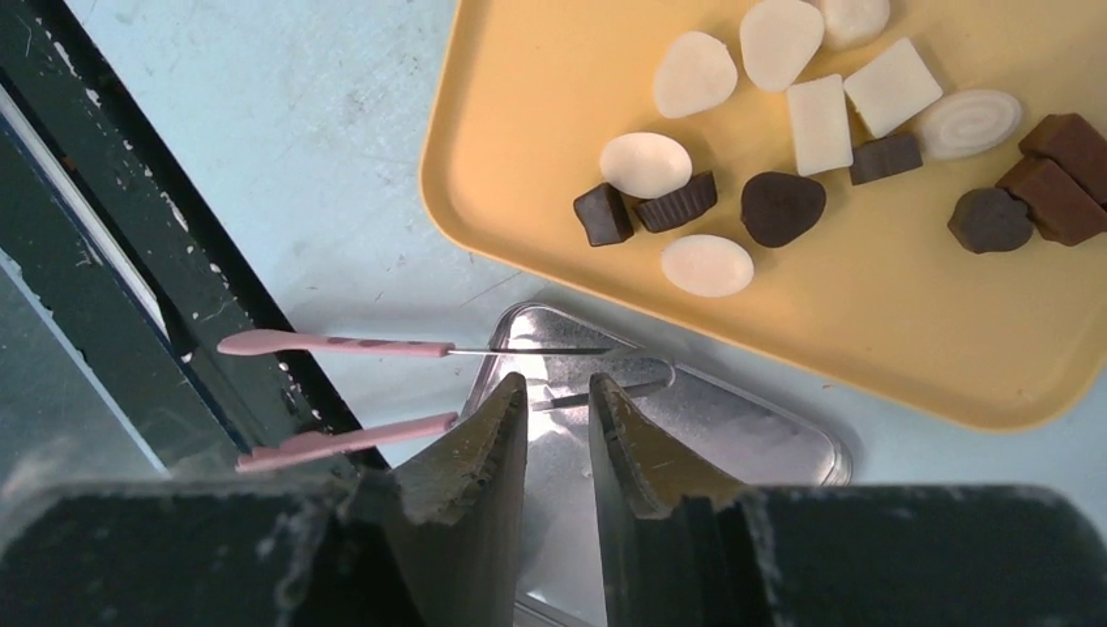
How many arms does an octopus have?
An octopus has eight arms.
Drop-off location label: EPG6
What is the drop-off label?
The drop-off label is EPG6.
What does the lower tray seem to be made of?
It seems to be made of shiny metal.
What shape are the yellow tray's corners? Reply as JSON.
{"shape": "rounded"}
Give your best guess for how wide the chocolate @ (x=783, y=209) is. Measure in centimeters. Round it.
Approx. 3cm
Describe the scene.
A dark two-fingered gripper reaches over a pale blue surface. A tray at the upper right holds white, dark and brown pieces that look like chocolates, and a second tray lies below it. A pair of tongs with pink handles rests partly over the lower tray.
